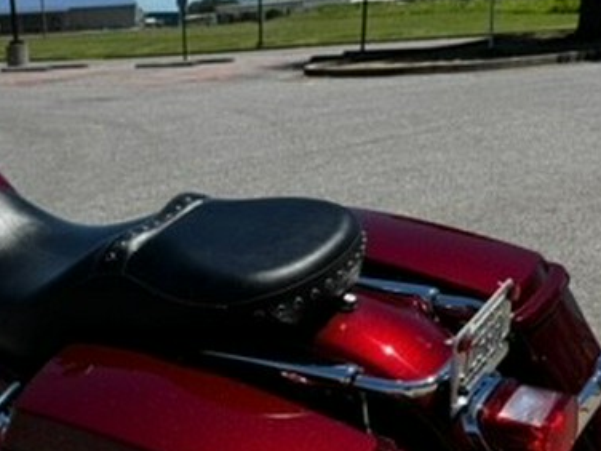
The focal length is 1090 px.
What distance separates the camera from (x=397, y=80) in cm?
1691

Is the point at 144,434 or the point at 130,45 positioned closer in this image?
the point at 144,434

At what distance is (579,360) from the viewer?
243 centimetres

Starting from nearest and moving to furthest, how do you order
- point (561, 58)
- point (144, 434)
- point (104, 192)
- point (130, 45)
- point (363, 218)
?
point (144, 434) → point (363, 218) → point (104, 192) → point (561, 58) → point (130, 45)

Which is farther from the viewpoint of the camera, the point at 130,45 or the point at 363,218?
the point at 130,45

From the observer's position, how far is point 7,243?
7.77ft

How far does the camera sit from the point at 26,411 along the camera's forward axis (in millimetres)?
1931

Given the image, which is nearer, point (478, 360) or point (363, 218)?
point (478, 360)

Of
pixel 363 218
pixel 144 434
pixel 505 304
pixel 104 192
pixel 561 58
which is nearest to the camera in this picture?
pixel 144 434

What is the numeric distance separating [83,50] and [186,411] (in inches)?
1350

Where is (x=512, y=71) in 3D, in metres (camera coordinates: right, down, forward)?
(3.16, -2.31, 17.64)

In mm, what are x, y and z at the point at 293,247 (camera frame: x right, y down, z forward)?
(-14, 39, 1951)

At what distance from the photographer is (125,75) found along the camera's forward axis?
21784 millimetres

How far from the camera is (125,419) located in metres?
1.83

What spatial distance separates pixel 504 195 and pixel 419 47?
55.3ft

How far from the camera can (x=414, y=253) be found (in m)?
2.45

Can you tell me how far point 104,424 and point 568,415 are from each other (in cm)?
78

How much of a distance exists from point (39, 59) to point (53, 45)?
1043cm

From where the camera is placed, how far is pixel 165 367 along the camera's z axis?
195 centimetres

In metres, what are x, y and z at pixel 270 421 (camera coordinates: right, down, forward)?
(-0.05, 0.32, 1.80)

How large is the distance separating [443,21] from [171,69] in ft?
48.7

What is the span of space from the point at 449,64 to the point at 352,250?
16.5m

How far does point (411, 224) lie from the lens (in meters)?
2.63
